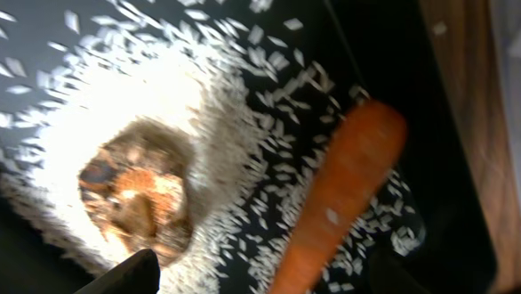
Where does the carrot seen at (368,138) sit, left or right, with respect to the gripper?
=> Right.
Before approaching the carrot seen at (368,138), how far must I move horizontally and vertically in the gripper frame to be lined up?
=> 1.7 inches to the right, then 1.1 inches up.
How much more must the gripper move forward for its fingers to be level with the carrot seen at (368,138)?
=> Approx. 1.5 inches.
